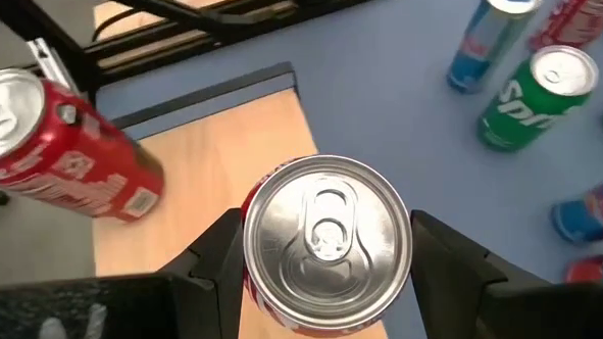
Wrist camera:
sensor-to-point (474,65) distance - 0.392 m
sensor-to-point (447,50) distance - 0.467 m
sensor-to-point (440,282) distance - 0.080 m
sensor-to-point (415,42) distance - 0.478 m
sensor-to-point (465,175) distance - 0.398 m
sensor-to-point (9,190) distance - 0.171 m
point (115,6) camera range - 0.550 m
